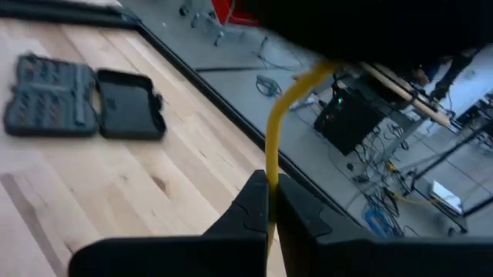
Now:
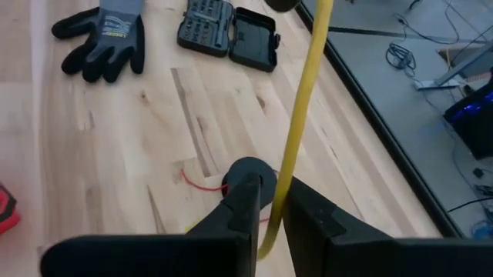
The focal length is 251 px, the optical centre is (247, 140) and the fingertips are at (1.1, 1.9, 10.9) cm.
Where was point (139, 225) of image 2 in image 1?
out of view
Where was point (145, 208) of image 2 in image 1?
out of view
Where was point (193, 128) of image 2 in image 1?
[61, 263]
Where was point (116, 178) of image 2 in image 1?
out of view
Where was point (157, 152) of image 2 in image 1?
out of view
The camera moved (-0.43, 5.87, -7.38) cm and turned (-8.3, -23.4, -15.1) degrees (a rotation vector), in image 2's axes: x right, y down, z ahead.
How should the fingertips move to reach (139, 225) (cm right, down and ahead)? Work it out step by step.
In image 1: out of view, so can't triangulate
Estimated depth ≈ 27.5 cm
Right of the camera = (x − centre x) × depth / focal length = (139 − 247) × 27.5 / 251 = -11.8 cm
Down from the camera = (y − centre y) × depth / focal length = (225 − 140) × 27.5 / 251 = 9.3 cm
Offset = (right, down, depth) − fingertips = (-11.8, 9.3, 27.5) − (1.1, 1.9, 10.9) = (-12.9, 7.4, 16.6) cm
Between the fingers? no
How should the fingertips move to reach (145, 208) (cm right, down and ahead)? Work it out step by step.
In image 1: out of view, so can't triangulate
Estimated depth ≈ 28.6 cm
Right of the camera ≈ -11.8 cm
Down from the camera ≈ 7.8 cm
Offset = (right, down, depth) − fingertips = (-11.8, 7.8, 28.6) − (1.1, 1.9, 10.9) = (-12.9, 5.9, 17.7) cm
Between the fingers? no
